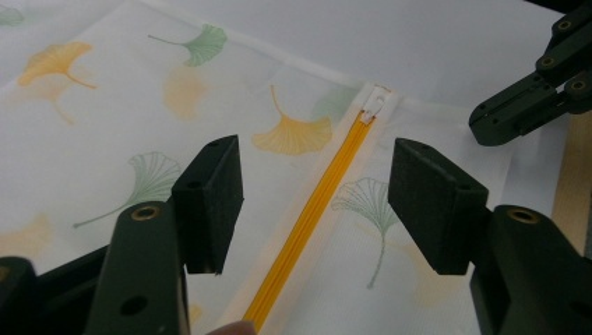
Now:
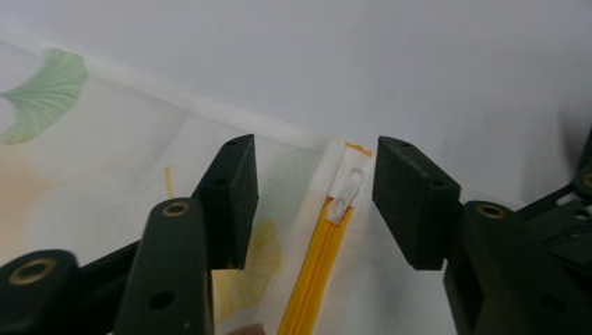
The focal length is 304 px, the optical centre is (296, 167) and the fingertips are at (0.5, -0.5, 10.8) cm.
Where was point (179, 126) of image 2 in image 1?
[276, 70]
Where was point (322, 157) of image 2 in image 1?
[357, 93]
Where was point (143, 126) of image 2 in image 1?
[256, 67]
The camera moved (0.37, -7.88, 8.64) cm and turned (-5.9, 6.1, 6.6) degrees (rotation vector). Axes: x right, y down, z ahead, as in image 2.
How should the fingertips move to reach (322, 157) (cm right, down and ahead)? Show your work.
Match in image 1: (357, 93)
Lens distortion: small
Without the rotation = (357, 93) rotated by (5.9, -6.1, -6.6) degrees = (315, 55)
Shift in y = 55 - 157 = -102 px
Pixels from centre = 55 - 167 = -112 px
Depth = (focal length * move down - pixels from centre * move ahead) / shift = (304 * (-7.88) - (-112) * 8.64) / (-102) = (-2395.52 - (-967.68)) / (-102) = -1427.84 / (-102) = 14.0 cm
Right of the camera = (x - centre x) * depth / focal length = (322 - 296) * 14.0 / 304 = 1.2 cm
Down from the camera = (y - centre y) * depth / focal length = (157 - 167) * 14.0 / 304 = -0.5 cm
Offset = (right, down, depth) - fingertips = (1.2, -0.5, 14.0) - (0.5, -0.5, 10.8) = (0.7, 0.0, 3.2) cm
Would closing now pinch that exact spot? no
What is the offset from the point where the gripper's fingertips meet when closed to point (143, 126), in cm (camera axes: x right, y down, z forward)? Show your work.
Match in image 1: (256, 67)
Lens distortion: small
Without the rotation = (256, 67) rotated by (5.9, -6.1, -6.6) degrees = (206, 36)
Shift in y = 36 - 126 = -90 px
Pixels from centre = 36 - 167 = -131 px
Depth = (focal length * move down - pixels from centre * move ahead) / shift = (304 * (-7.88) - (-131) * 8.64) / (-90) = (-2395.52 - (-1131.84)) / (-90) = -1263.68 / (-90) = 14.0 cm
Right of the camera = (x - centre x) * depth / focal length = (143 - 296) * 14.0 / 304 = -7.0 cm
Down from the camera = (y - centre y) * depth / focal length = (126 - 167) * 14.0 / 304 = -1.9 cm
Offset = (right, down, depth) - fingertips = (-7.0, -1.9, 14.0) - (0.5, -0.5, 10.8) = (-7.5, -1.4, 3.2) cm
Would closing now pinch that exact spot? no
